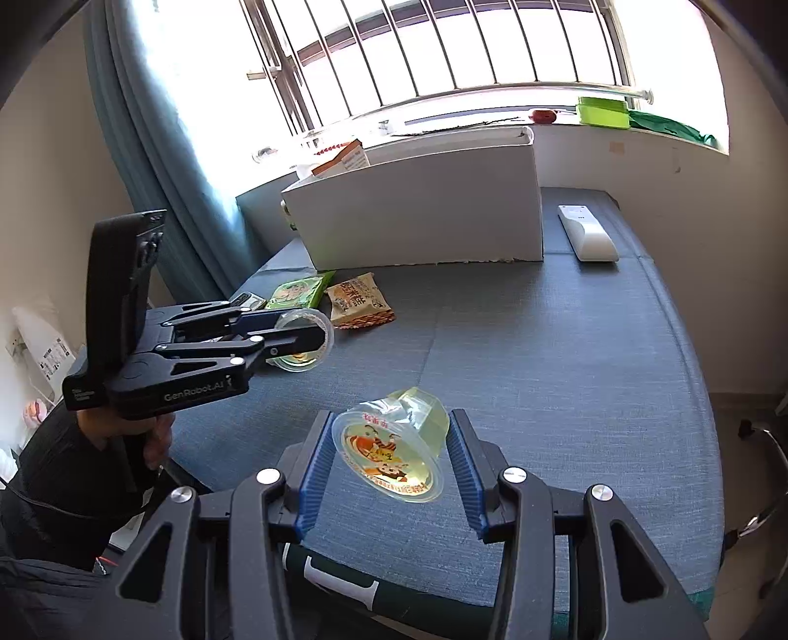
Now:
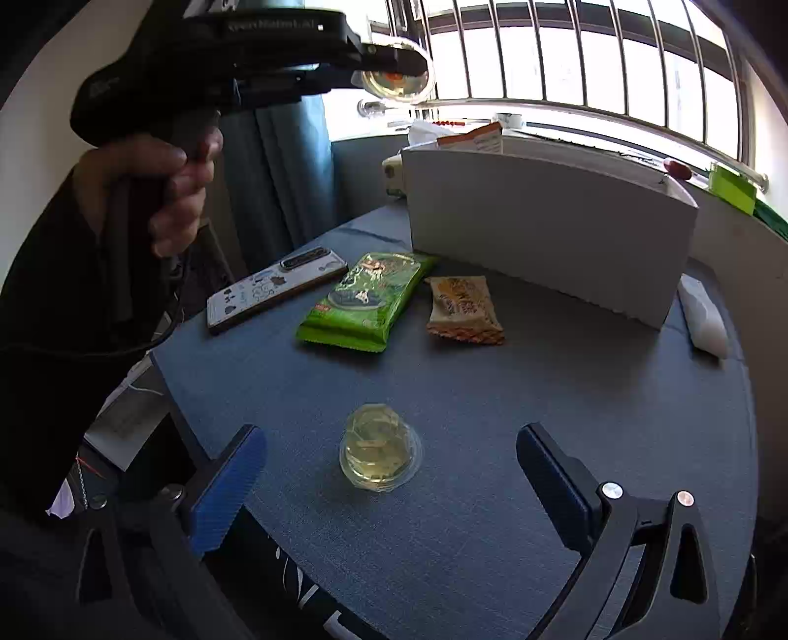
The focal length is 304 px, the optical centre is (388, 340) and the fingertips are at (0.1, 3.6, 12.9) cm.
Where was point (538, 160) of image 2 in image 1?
[398, 160]
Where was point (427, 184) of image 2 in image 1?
[311, 216]
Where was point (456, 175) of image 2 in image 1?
[327, 200]
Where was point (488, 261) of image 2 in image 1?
[377, 259]
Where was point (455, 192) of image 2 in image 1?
[331, 214]
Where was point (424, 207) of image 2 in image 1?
[312, 233]
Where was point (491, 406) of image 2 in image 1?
[390, 369]
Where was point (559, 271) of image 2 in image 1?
[432, 245]
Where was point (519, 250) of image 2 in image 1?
[395, 242]
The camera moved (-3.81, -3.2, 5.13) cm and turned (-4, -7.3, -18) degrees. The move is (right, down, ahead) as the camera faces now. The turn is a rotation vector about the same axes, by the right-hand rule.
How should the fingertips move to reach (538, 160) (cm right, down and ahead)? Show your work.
Same point in image 1: (398, 160)
Lens distortion: too large to triangulate
Depth by eye ≈ 18.9 cm
Right of the camera ≈ 11.9 cm
Down from the camera ≈ -14.4 cm
From the fingertips = (right, down, depth) − fingertips = (11.9, -14.4, 18.9) − (0.1, 3.6, 12.9) = (11.8, -18.0, 6.0) cm
Between the fingers? no
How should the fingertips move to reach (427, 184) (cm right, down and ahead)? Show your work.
Same point in image 1: (311, 216)
Lens distortion: too large to triangulate
Depth by eye ≈ 27.3 cm
Right of the camera ≈ 3.8 cm
Down from the camera ≈ -15.6 cm
From the fingertips = (right, down, depth) − fingertips = (3.8, -15.6, 27.3) − (0.1, 3.6, 12.9) = (3.7, -19.2, 14.4) cm
Between the fingers? no
